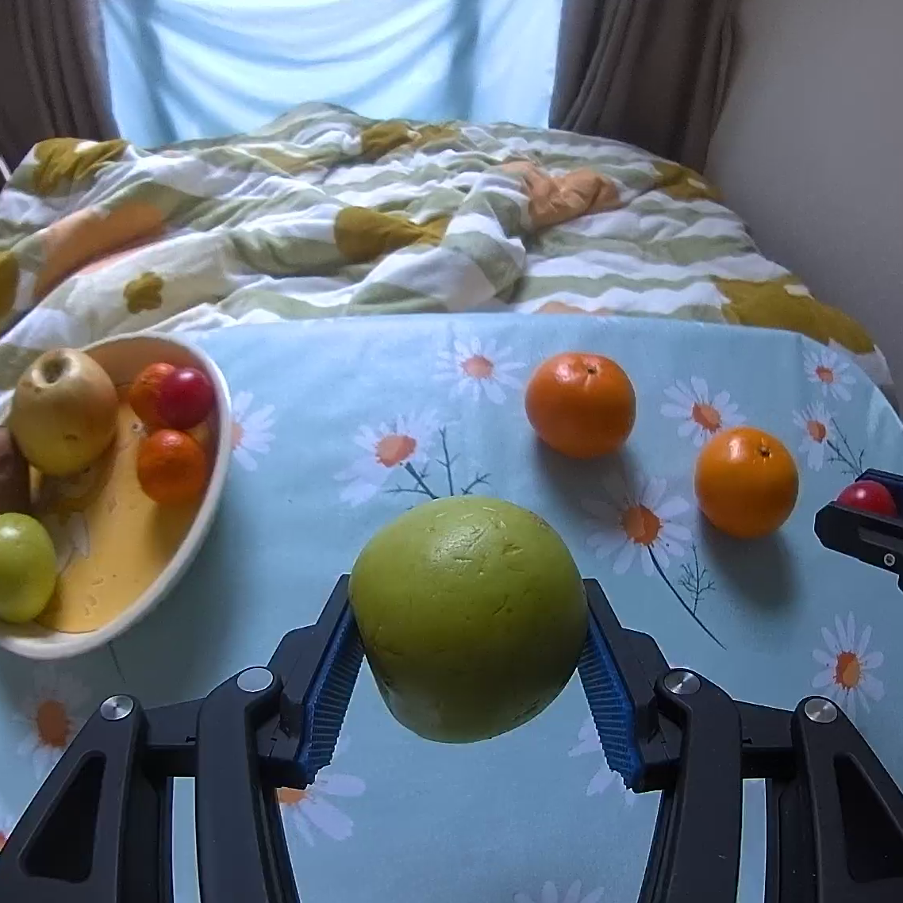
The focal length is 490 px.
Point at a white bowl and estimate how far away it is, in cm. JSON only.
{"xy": [123, 355], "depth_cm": 24.7}
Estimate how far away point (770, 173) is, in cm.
82.8
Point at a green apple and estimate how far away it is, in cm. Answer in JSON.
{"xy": [466, 595], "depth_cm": 8.0}
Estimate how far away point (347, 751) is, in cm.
17.0
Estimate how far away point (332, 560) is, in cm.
21.7
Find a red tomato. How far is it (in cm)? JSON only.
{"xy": [185, 401], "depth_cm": 21.3}
